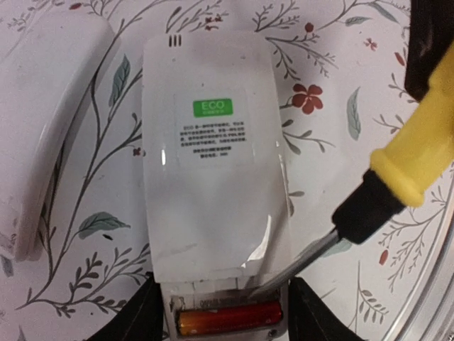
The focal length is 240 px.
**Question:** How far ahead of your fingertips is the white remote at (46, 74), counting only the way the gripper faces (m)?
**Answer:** 0.036

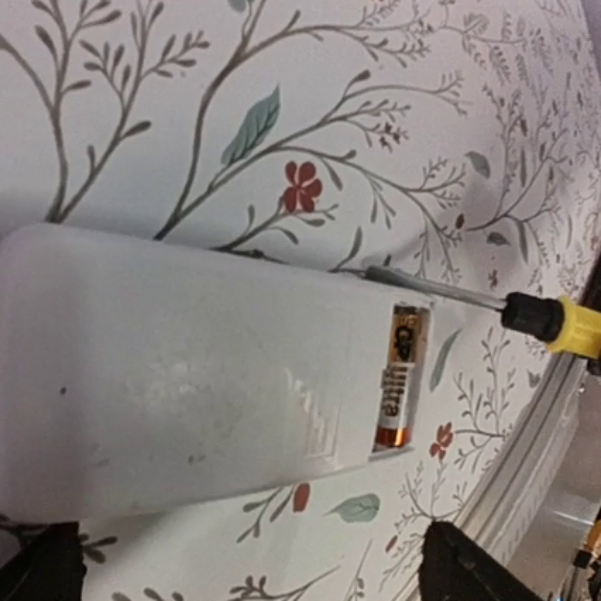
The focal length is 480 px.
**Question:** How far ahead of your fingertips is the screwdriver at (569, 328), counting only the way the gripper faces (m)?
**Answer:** 0.052

